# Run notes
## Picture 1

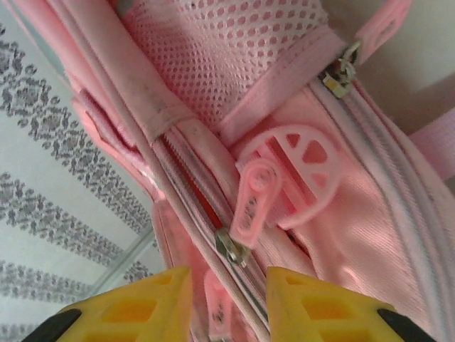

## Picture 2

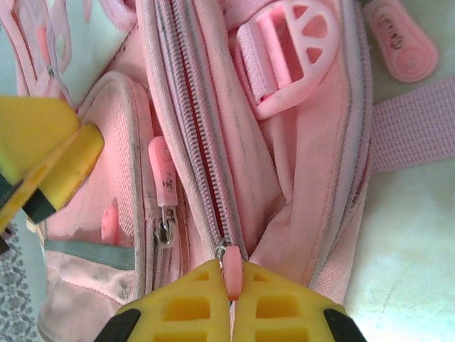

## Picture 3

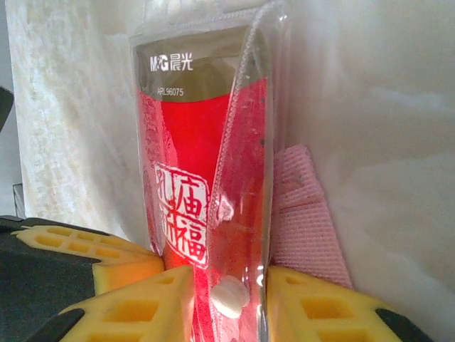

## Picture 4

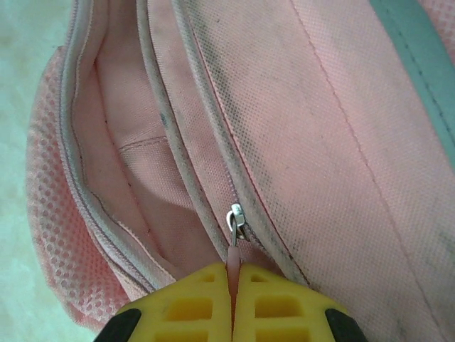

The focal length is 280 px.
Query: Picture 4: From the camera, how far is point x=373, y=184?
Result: Estimated at 9 centimetres.
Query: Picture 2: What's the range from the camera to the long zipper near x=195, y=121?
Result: Roughly 10 centimetres.
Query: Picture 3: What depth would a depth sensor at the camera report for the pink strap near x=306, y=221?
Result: Around 8 centimetres.
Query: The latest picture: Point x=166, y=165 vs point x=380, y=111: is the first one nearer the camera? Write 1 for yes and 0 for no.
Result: 0
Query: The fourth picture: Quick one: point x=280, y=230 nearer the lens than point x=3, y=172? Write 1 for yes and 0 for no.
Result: 1
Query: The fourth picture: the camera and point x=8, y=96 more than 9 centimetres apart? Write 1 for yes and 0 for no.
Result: 1
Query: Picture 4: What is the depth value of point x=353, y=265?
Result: Close to 9 centimetres.
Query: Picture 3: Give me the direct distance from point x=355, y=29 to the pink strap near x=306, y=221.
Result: 5 centimetres or so.
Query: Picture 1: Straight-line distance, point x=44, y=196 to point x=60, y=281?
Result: Best guess: 31 centimetres.
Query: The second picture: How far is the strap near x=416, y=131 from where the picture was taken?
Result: Depth: 10 centimetres.
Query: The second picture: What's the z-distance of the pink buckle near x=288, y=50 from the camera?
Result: Its depth is about 9 centimetres.
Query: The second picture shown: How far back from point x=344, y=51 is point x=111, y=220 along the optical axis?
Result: 6 centimetres, approximately.
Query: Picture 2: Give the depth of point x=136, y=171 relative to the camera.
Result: Maybe 12 centimetres.
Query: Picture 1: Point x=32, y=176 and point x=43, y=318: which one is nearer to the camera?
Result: The closer one is point x=32, y=176.
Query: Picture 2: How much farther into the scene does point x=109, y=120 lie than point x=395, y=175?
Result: 4 centimetres farther.
